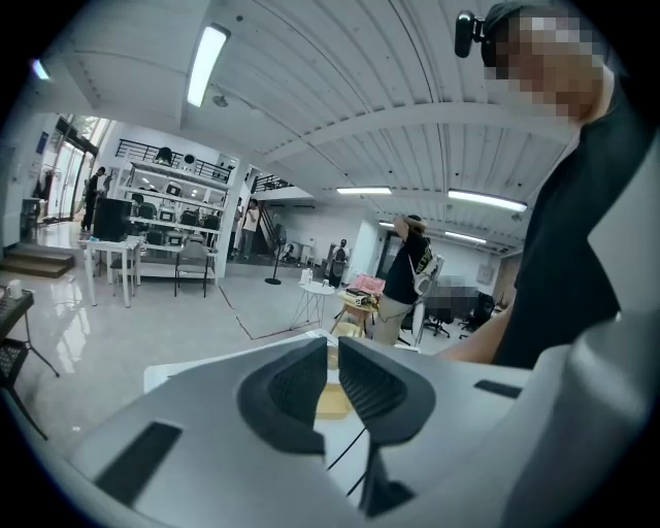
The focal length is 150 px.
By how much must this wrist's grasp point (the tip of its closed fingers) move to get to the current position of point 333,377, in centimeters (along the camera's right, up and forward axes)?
(0.2, -38.3, 39.7)

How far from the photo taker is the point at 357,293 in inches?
69.13

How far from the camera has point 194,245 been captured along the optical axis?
2077mm

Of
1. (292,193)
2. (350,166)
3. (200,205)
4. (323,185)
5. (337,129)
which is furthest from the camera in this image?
(292,193)

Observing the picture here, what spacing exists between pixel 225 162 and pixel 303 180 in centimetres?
676.2

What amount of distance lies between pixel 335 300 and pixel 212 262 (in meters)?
2.86

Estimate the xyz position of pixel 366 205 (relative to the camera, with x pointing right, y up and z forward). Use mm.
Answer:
(1084, 1723, 4517)

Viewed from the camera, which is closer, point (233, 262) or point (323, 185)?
point (233, 262)

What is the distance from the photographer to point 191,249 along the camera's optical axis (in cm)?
203.8

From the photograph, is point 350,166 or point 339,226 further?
point 339,226

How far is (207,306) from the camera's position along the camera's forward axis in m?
1.85

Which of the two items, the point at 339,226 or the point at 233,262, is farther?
the point at 339,226

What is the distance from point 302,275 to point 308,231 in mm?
3415

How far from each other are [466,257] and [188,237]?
7366mm

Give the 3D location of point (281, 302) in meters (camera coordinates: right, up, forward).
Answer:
(-0.914, -0.742, 2.729)

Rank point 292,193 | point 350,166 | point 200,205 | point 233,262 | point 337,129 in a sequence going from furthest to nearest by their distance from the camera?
point 292,193 → point 233,262 → point 350,166 → point 200,205 → point 337,129

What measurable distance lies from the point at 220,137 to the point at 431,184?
4.16m

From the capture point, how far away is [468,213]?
299.0 cm

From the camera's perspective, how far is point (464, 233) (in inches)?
146.18

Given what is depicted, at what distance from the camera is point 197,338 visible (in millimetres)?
1254

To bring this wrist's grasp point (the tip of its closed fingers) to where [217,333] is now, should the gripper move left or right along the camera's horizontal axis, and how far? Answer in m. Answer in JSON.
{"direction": "left", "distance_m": 1.308}

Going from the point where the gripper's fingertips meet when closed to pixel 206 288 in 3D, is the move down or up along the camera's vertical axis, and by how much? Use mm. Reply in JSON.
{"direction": "down", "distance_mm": 410}

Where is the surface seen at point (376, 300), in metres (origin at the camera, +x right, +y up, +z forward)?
(0.520, -0.435, 1.695)

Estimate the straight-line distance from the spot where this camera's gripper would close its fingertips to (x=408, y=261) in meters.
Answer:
1.43

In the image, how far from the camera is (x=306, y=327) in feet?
7.09

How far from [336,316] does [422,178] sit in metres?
2.98

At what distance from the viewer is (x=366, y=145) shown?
2.04m
